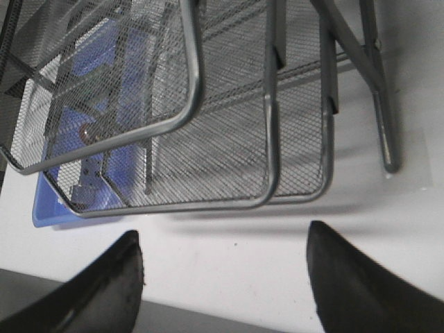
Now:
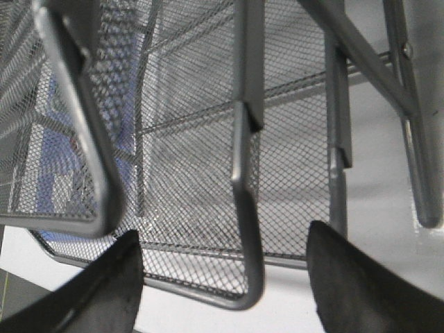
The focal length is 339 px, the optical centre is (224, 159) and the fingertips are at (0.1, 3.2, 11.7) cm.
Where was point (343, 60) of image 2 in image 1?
[333, 42]
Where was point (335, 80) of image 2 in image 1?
[327, 53]
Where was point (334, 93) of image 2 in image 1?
[326, 60]
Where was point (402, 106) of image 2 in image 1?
[373, 81]
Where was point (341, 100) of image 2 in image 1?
[331, 65]
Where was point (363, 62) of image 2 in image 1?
[346, 43]
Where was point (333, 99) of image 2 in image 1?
[326, 64]
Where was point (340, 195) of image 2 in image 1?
[330, 134]
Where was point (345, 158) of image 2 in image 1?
[334, 106]
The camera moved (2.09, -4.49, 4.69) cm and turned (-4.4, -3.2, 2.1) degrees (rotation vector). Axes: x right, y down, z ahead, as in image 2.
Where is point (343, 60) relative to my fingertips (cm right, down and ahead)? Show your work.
Same point in image 1: (333, 42)
Lens distortion: small
Corrected for the turn = (333, 42) rotated by (4.4, 3.2, -2.1) degrees = (353, 5)
Disparity in y = 5 - 60 = -55 px
Pixels from centre = 5 - 159 = -154 px
Depth = (focal length × move down - pixels from centre × move ahead) / disparity = (339 × (-4.49) - (-154) × 4.69) / (-55) = (-1522.11 - (-722.26)) / (-55) = -799.85 / (-55) = 14.5 cm
Right of the camera = (x - centre x) × depth / focal length = (343 - 224) × 14.5 / 339 = 5.1 cm
Down from the camera = (y - centre y) × depth / focal length = (60 - 159) × 14.5 / 339 = -4.2 cm
Offset = (right, down, depth) - fingertips = (5.1, -4.2, 14.5) - (0.1, 3.2, 11.7) = (5.0, -7.4, 2.8) cm
Would the fingertips close on that exact spot? no
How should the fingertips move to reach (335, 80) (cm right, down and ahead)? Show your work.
Same point in image 1: (327, 53)
Lens distortion: small
Corrected for the turn = (327, 53) rotated by (4.4, 3.2, -2.1) degrees = (347, 17)
Disparity in y = 17 - 80 = -63 px
Pixels from centre = 17 - 159 = -142 px
Depth = (focal length × move down - pixels from centre × move ahead) / disparity = (339 × (-4.49) - (-142) × 4.69) / (-63) = (-1522.11 - (-665.98)) / (-63) = -856.13 / (-63) = 13.6 cm
Right of the camera = (x - centre x) × depth / focal length = (335 - 224) × 13.6 / 339 = 4.5 cm
Down from the camera = (y - centre y) × depth / focal length = (80 - 159) × 13.6 / 339 = -3.2 cm
Offset = (right, down, depth) - fingertips = (4.5, -3.2, 13.6) - (0.1, 3.2, 11.7) = (4.4, -6.4, 1.9) cm
Would the fingertips close on that exact spot? no
